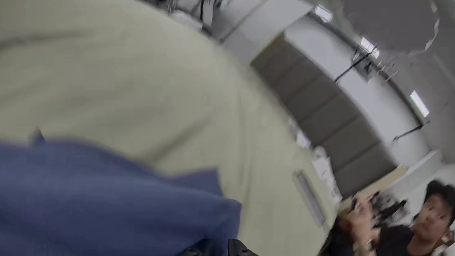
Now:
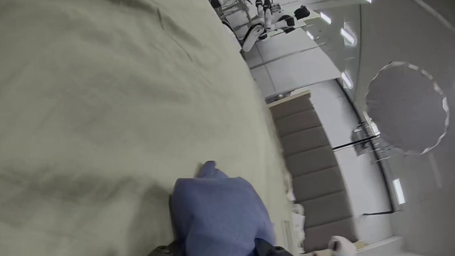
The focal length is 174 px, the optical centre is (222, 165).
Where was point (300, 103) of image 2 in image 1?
[279, 46]
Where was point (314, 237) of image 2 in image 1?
[351, 176]
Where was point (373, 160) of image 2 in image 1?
[382, 81]
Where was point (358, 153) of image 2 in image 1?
[366, 79]
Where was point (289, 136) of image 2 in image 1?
[280, 83]
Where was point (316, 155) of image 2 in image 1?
[315, 90]
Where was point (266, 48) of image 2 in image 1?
[229, 14]
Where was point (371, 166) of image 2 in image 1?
[383, 87]
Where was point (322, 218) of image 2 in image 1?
[350, 153]
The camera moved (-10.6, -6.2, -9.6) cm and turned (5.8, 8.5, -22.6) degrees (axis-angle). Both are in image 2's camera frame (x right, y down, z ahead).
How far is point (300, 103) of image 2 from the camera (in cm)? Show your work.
Match in image 1: (279, 46)
Lens distortion: too large to triangulate
Estimated depth ≈ 121.3 cm
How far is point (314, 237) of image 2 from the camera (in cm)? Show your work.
Match in image 1: (351, 176)
Lens distortion: too large to triangulate
Estimated depth ≈ 86.3 cm
